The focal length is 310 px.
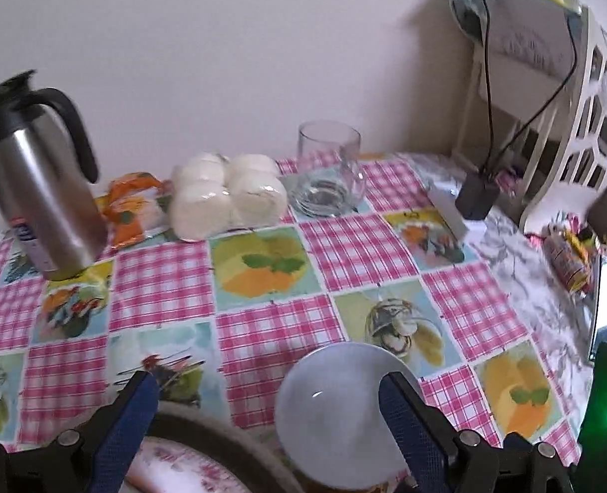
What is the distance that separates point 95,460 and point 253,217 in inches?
13.53

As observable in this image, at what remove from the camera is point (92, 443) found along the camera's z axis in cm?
5.4

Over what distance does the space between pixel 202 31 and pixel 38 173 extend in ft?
1.021

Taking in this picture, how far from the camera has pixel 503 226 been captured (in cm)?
46.1

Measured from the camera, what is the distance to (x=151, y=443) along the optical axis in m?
0.155

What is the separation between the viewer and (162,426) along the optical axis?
0.164 metres

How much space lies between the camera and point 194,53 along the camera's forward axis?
387 millimetres

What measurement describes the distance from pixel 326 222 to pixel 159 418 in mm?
322

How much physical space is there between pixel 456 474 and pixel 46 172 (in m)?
0.411

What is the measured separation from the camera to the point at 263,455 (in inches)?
6.22

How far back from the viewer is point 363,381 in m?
0.235

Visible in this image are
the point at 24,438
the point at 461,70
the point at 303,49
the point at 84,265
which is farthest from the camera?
the point at 461,70

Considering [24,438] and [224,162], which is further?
[224,162]

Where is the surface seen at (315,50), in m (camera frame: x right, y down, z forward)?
(0.030, -0.335, 0.443)

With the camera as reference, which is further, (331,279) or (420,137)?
(420,137)

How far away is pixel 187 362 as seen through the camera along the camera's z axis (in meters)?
0.261

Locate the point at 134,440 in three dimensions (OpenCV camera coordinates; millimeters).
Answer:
(-53, 61, 72)

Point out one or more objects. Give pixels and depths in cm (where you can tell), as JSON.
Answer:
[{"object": "pale blue-white bowl", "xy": [338, 417], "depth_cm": 22.1}, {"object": "glass mug", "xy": [330, 169]}, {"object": "steel thermos jug", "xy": [38, 179], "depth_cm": 24.3}, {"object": "white shelf", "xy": [567, 113]}, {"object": "dark-rimmed metal dish", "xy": [268, 473], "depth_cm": 15.0}]
